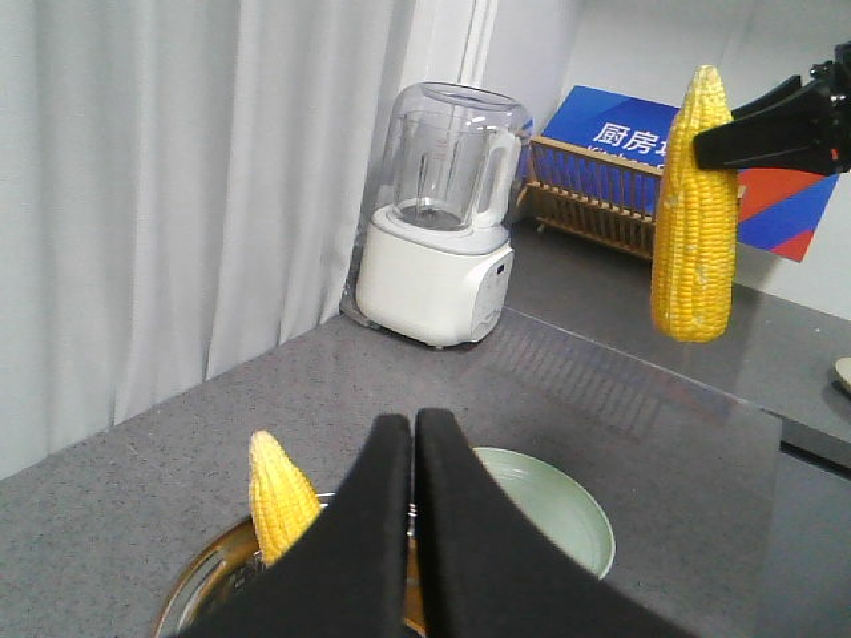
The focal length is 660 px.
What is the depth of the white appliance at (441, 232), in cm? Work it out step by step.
Real span: about 37.3 cm
Opposite edges: (421, 341), (468, 88)
Span in pixels = sqrt((468 - 421)^2 + (341 - 88)^2) = 257 px
Depth = focal length * real span / span in pixels = 660 * 37.3 / 257 = 95.8 cm
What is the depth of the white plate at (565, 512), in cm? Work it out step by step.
Real span: about 16.0 cm
Opposite edges: (502, 449), (612, 559)
Span in pixels = sqrt((612 - 502)^2 + (559 - 449)^2) = 156 px
Depth = focal length * real span / span in pixels = 660 * 16.0 / 156 = 67.7 cm
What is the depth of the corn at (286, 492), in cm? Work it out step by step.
Real span: about 3.9 cm
Opposite edges: (251, 501), (312, 487)
Span in pixels = sqrt((312 - 251)^2 + (501 - 487)^2) = 63 px
Depth = focal length * real span / span in pixels = 660 * 3.9 / 63 = 40.9 cm
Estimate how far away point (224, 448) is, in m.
0.716
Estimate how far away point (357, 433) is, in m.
0.778
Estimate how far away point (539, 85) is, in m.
1.429
